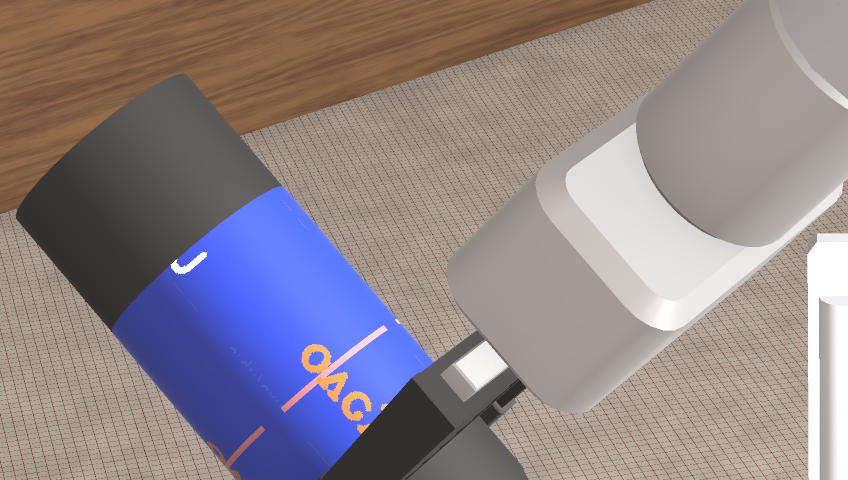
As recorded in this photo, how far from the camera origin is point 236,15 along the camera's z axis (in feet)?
13.984

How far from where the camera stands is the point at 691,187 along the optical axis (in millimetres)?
765

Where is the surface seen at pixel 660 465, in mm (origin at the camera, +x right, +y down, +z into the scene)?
(243, 232, 3417)

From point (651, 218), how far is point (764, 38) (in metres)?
0.052

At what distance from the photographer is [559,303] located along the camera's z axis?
2.499ft

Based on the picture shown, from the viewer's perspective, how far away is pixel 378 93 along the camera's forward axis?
4.438 meters

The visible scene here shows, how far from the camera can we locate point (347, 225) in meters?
4.033

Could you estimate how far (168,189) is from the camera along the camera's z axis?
861 mm

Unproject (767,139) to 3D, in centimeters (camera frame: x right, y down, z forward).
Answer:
(7.7, -2.3, 74.9)

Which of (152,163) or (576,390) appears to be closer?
(576,390)

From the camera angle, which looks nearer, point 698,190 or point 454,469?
point 698,190

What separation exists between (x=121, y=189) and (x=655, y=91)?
0.158 m

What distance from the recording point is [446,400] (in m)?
0.774

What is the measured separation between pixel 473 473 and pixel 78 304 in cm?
302.9

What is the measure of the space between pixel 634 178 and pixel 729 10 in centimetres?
392.6

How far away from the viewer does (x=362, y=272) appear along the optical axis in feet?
12.802

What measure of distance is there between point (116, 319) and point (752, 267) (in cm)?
18.2

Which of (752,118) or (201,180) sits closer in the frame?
(752,118)

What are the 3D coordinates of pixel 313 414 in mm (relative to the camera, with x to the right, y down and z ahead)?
(-28, 45, 854)

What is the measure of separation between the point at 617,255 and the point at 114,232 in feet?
0.543

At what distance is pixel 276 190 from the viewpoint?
2.883 feet
